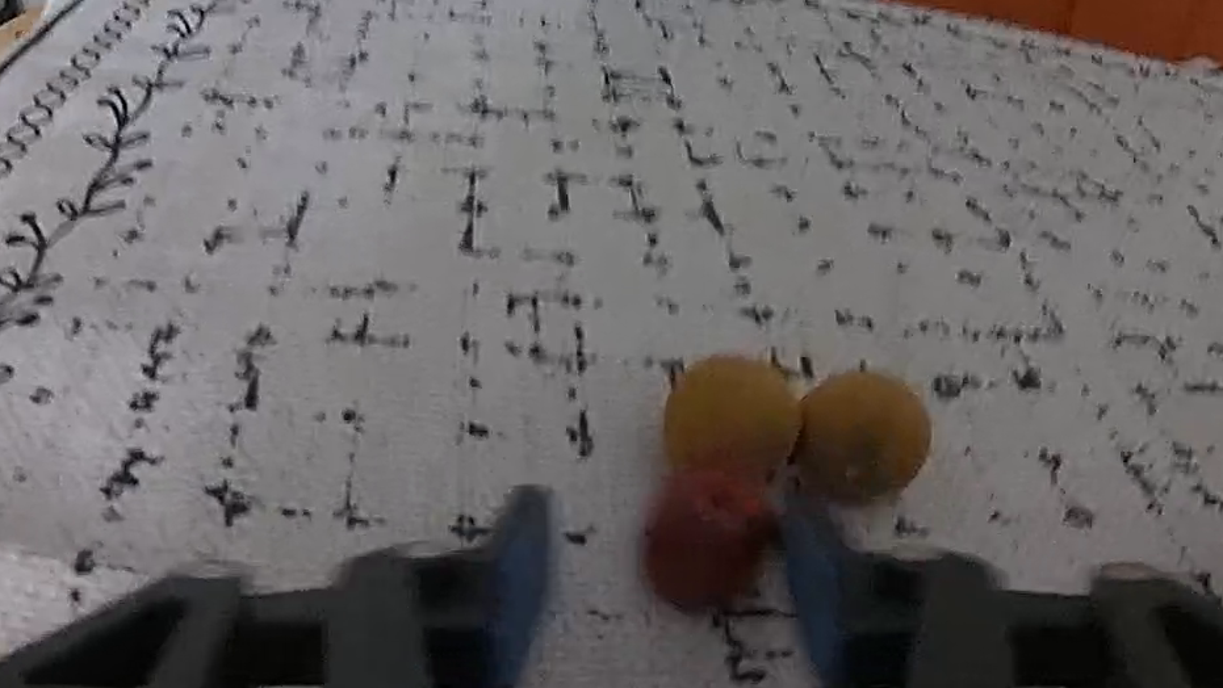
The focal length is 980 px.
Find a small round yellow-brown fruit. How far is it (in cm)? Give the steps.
Pixel: (867, 430)
Edges: (858, 501), (871, 372)
Span in pixels = sqrt((871 - 858)**2 + (501 - 372)**2) = 130 px
True span ~ 2.6 cm
Distance = focal length * true span / span in pixels = 980 * 2.6 / 130 = 19.6 cm
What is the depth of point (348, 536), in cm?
16.0
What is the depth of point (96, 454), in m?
0.159
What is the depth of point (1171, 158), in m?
0.384
